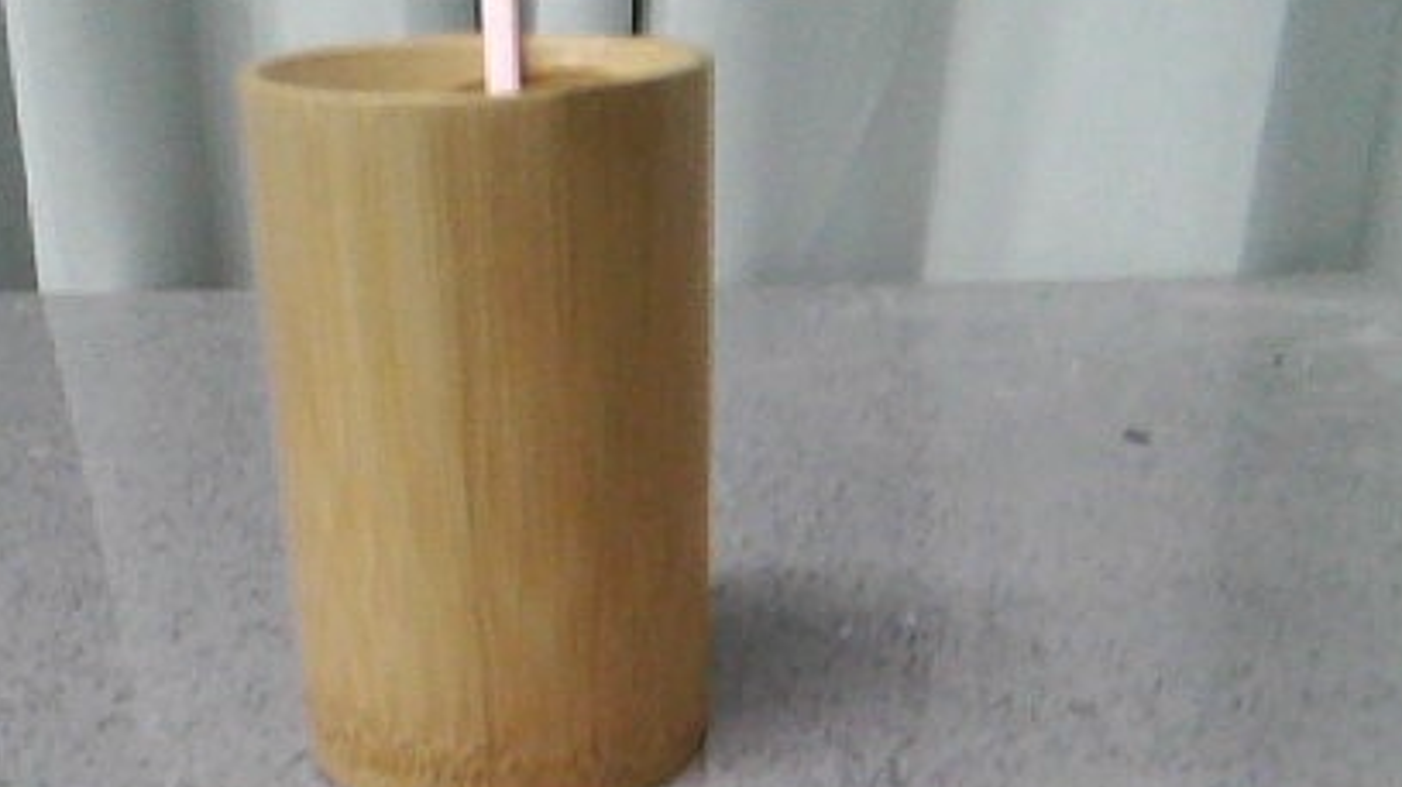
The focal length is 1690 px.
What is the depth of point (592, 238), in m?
0.261
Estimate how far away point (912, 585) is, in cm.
39.7
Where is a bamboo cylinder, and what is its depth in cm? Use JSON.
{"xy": [482, 269], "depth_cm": 25.7}
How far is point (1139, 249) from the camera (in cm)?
66.3
